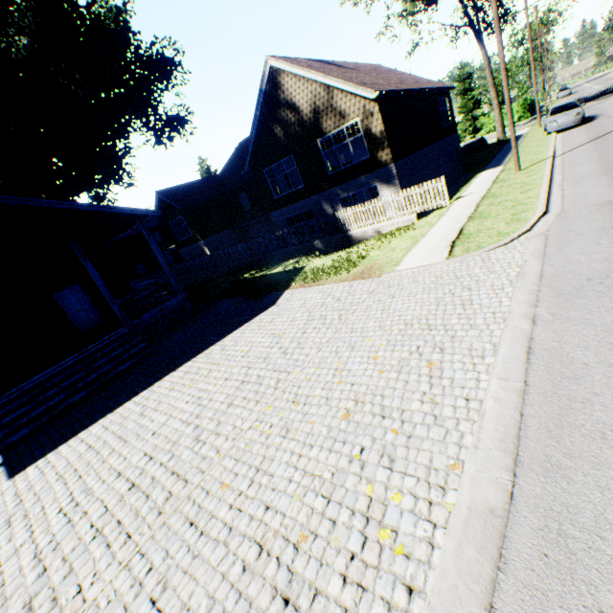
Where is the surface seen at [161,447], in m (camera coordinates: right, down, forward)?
(-2.59, 2.52, 5.48)

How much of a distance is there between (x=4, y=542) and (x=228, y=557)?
14.5 ft

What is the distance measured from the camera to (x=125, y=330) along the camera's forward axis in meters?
11.4

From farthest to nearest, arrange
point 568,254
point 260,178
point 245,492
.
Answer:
point 260,178 → point 568,254 → point 245,492

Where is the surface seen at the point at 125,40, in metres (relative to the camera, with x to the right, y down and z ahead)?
(-14.32, -21.08, 24.31)

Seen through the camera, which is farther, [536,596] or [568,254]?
[568,254]

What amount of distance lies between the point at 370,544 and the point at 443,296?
4.87 m

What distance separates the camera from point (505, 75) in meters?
12.9

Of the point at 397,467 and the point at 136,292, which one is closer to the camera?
the point at 397,467

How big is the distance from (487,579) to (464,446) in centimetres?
117

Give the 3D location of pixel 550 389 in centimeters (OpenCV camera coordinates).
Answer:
(279, 95, 351)

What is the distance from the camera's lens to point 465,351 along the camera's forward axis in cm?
459

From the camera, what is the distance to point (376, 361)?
5195 mm

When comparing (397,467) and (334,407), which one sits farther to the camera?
(334,407)

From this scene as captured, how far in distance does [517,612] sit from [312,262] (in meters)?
12.8

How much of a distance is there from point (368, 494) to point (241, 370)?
4430mm

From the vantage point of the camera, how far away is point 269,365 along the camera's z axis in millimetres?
6715

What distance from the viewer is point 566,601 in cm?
203

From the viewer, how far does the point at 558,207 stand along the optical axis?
8586 mm

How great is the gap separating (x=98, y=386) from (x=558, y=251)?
13054 mm

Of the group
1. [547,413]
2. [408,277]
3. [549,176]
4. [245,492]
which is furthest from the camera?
[549,176]

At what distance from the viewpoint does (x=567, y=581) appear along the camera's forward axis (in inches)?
83.1

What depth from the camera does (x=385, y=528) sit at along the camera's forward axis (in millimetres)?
2832
